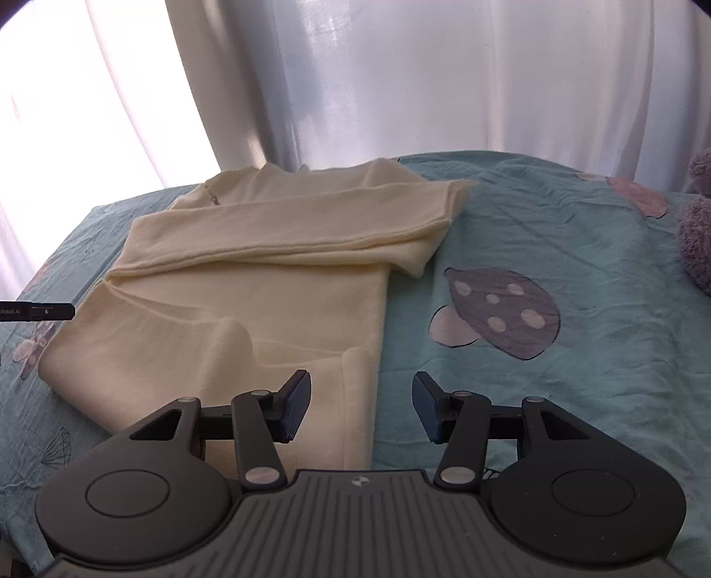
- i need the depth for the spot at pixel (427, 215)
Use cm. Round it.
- 27 cm
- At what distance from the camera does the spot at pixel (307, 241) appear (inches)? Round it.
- 12 in
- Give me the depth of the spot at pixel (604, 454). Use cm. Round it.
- 5 cm
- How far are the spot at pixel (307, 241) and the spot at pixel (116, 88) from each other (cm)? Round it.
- 57 cm
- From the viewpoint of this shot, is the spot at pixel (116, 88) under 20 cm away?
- no
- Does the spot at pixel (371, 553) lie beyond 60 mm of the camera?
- no
